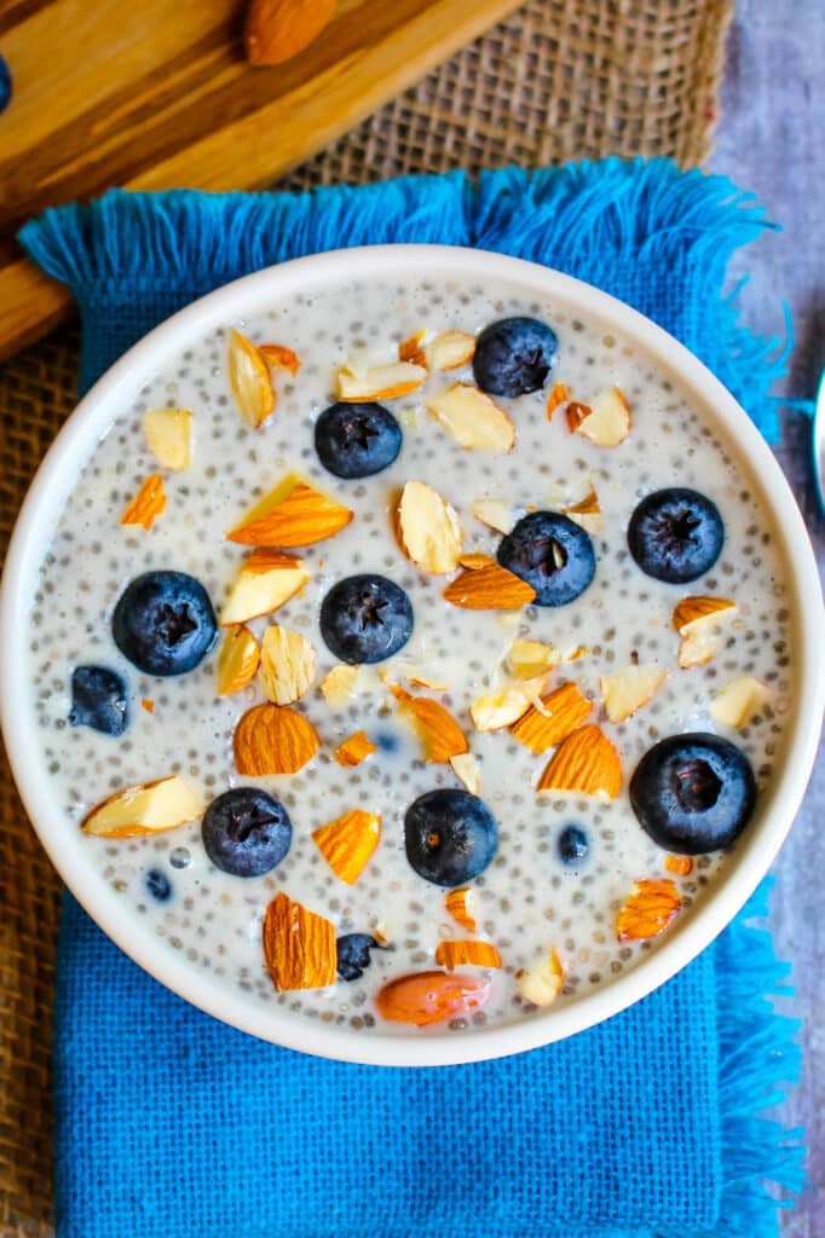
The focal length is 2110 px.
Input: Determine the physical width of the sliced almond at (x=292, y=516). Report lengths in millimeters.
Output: 11 millimeters.
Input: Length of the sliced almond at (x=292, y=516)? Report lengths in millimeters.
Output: 20 millimeters.
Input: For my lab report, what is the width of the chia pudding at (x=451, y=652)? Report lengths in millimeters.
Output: 119 millimeters.
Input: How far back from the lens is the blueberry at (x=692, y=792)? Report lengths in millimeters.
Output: 329 millimeters.
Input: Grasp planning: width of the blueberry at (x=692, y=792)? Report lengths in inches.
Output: 0.7 inches.
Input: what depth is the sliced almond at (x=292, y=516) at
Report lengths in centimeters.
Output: 33.2 centimeters.
